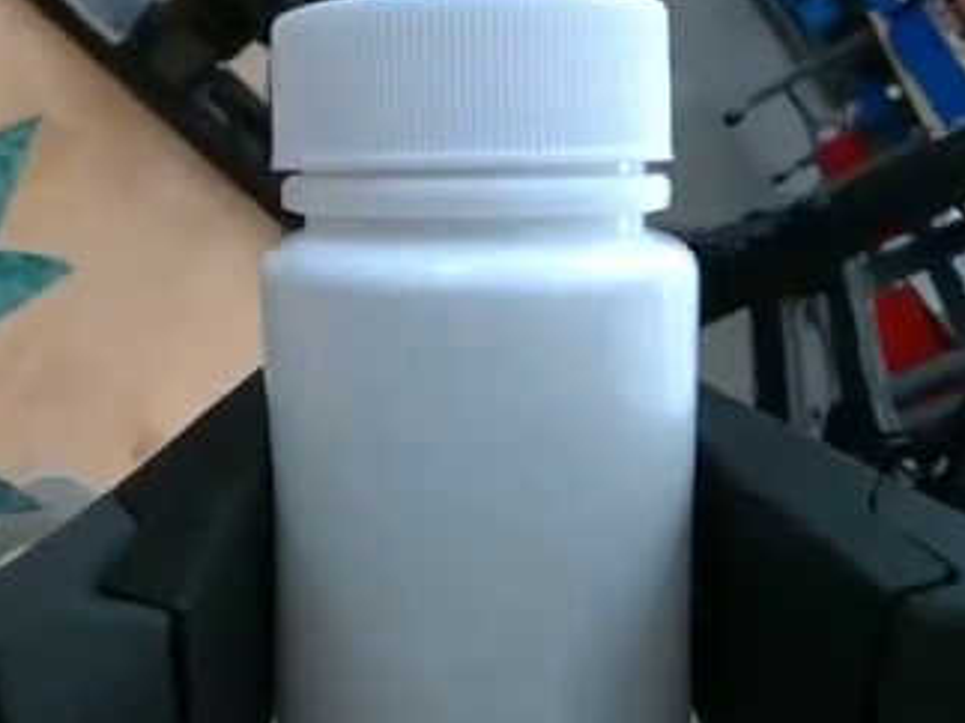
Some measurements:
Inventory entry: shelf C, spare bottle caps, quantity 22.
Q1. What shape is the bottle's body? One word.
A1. Cylindrical

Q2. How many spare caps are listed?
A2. The entry lists 22 spare bottle caps.

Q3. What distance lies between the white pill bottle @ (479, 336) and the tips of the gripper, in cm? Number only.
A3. 3.6

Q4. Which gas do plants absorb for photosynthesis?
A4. Plants absorb carbon dioxide for photosynthesis.

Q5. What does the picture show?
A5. A plain white bottle with a ridged cap is held between dark gripper fingers, with a light tabletop and a cluttered room behind it.

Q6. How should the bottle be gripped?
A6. Hold it around the sides of its body with gentle, even pressure, keeping it upright.

